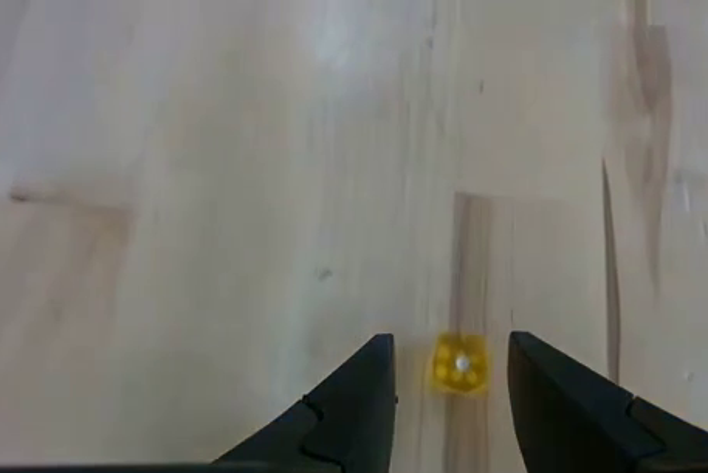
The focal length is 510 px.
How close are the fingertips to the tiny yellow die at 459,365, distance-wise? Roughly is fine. roughly 0.02 meters
